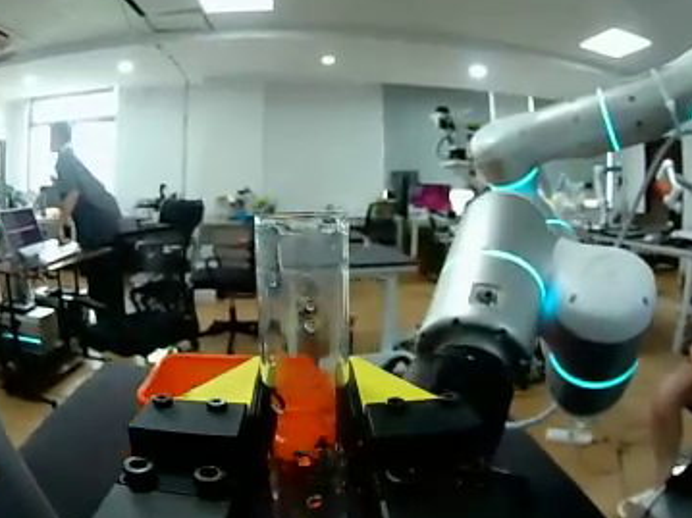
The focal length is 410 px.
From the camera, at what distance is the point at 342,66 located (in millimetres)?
4385

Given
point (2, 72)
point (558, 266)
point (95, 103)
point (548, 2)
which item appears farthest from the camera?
point (95, 103)

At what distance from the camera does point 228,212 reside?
4057 mm

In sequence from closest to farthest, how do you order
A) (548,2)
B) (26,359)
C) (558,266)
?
(558,266), (26,359), (548,2)

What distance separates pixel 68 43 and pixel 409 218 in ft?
14.621

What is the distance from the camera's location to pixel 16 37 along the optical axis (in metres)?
2.534

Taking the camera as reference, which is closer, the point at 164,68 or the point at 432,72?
the point at 164,68

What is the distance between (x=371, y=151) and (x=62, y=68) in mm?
3937

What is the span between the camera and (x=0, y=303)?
1815 mm

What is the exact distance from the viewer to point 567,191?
501.5cm

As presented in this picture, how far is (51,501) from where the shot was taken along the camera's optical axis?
0.989ft

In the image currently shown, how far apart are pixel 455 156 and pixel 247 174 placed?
3238 millimetres

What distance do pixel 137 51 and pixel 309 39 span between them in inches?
69.29

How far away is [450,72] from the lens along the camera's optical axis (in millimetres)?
4524

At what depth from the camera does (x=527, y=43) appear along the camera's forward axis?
3.587 meters

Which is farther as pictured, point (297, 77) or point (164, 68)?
point (297, 77)

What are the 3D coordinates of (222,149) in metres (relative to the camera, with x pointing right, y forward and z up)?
(-1.529, 4.806, 1.356)

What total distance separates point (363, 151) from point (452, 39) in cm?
189.3

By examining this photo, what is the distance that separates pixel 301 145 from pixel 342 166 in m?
0.576

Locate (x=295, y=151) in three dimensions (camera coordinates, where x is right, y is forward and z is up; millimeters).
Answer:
(-616, 4951, 1340)

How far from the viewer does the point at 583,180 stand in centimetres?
577.4

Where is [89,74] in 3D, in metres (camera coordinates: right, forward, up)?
(-3.027, 3.796, 2.142)

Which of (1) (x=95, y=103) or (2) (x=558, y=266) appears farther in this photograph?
(1) (x=95, y=103)
